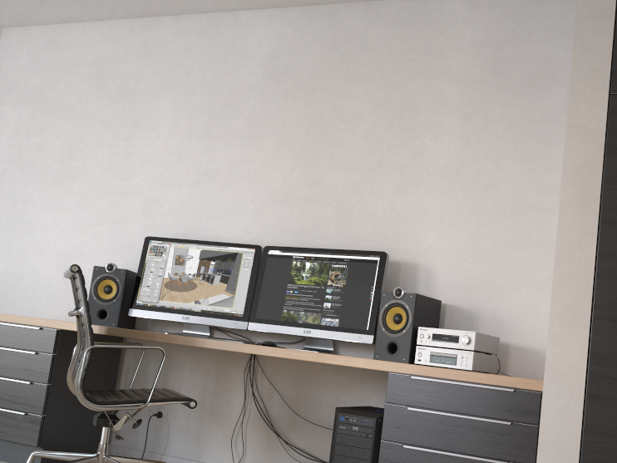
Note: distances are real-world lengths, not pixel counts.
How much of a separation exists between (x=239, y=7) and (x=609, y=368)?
115 inches

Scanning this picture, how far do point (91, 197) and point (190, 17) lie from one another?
126 centimetres

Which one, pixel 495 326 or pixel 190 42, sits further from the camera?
pixel 190 42

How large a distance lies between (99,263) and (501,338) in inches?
95.7

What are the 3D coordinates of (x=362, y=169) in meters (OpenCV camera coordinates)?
(0.29, -0.33, 3.93)

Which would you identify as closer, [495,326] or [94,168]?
[495,326]

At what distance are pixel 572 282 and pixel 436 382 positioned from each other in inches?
26.1

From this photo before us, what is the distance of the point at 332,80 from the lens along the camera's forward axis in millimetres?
4113

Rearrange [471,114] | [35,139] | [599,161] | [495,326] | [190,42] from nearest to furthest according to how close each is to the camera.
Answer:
[599,161] → [495,326] → [471,114] → [190,42] → [35,139]

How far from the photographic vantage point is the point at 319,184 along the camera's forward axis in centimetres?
401

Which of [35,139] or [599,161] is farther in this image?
[35,139]

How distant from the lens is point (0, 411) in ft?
12.5

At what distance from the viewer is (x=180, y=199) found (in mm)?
4347

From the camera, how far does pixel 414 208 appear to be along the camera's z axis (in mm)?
3770

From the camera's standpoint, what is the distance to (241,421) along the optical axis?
154 inches

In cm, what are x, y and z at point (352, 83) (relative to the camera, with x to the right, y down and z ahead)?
(24, -81, 406)

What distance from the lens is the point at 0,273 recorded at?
4780 mm

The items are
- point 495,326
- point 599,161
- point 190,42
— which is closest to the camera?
point 599,161

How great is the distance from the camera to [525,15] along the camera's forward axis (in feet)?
12.3

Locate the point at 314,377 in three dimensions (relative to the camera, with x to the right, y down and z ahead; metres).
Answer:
(0.03, 0.76, 3.79)

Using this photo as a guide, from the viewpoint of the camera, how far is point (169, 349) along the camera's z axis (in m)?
4.17

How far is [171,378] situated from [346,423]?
4.14ft

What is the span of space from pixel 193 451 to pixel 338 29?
8.08ft
